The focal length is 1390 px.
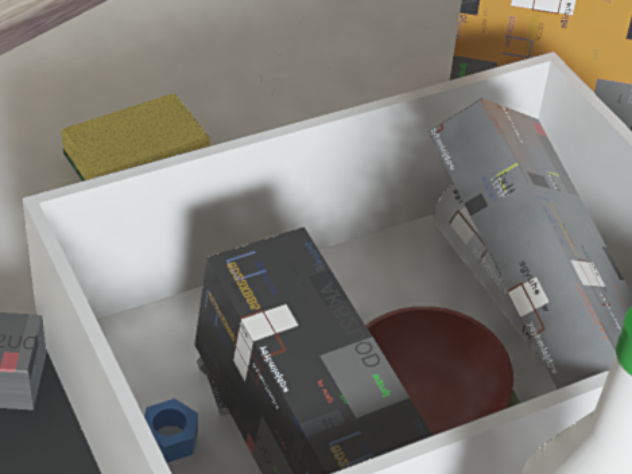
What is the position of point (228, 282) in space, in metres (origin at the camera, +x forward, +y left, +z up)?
(0.796, 0.050, -0.026)

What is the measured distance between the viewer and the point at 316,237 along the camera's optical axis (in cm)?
96.7

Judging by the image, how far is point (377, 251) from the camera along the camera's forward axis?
98.0 cm

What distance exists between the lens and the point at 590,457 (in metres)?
0.582

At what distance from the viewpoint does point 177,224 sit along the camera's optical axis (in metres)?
0.894

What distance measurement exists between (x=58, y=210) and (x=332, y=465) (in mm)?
237

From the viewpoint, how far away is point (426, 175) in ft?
3.204

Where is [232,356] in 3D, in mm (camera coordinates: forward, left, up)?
(814, 49, -69)

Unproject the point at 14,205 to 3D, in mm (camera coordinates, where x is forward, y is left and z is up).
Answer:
(998, 218, 23)

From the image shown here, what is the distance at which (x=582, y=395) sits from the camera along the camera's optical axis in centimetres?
74.9

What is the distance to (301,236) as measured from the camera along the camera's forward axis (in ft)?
2.705

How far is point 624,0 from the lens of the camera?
3.241 ft

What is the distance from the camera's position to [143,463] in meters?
0.713

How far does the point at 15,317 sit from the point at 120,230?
0.085 meters
